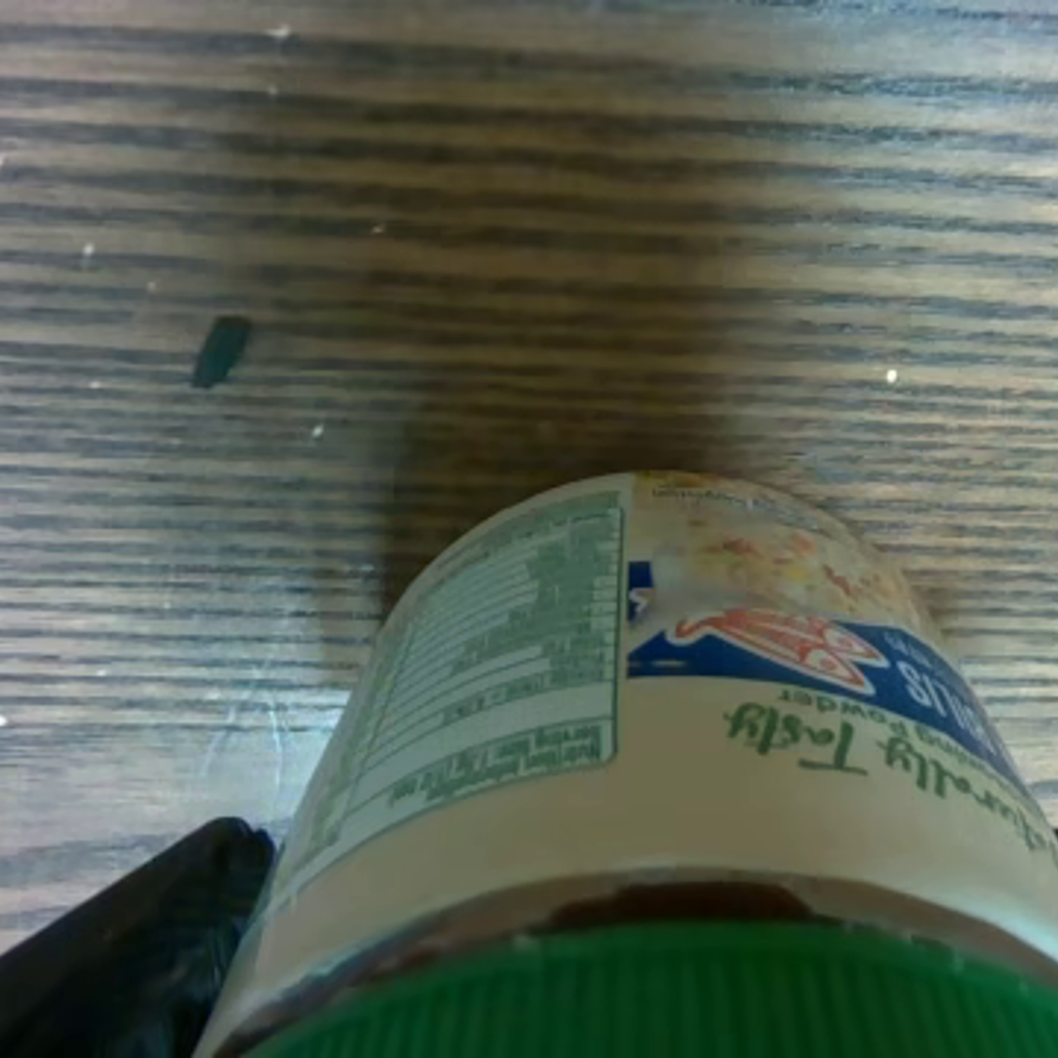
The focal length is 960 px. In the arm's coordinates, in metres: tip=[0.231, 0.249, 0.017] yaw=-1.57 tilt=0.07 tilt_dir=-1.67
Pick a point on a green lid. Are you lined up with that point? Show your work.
Green lid: pixel (712, 988)
Going straight down, the gripper lands at: (653, 722)
Offset right in the image ≈ 0.000 m
Offset up in the image ≈ 0.027 m (measured parallel to the ground, though from here the point appears below the landing spot)
Image right, in the arm's axes = (cos(yaw), sin(yaw)) = (cos(-1.57), sin(-1.57)) = (0.001, -1.000)
Image up, in the arm's axes = (-sin(yaw), cos(yaw)) = (1.000, 0.001)
Move = offset right × image right + offset up × image up = 0.000 × (0.001, -1.000) + 0.027 × (1.000, 0.001) = (0.027, 0.000) m
Goal = tip + move = (0.231, 0.249) + (0.027, 0.000) = (0.258, 0.249) m
Distance to move = √(0.027² + 0.000²) = 0.027 m
Lined up (within 0.02 m)? 0.027 ≥ 0.02, so no
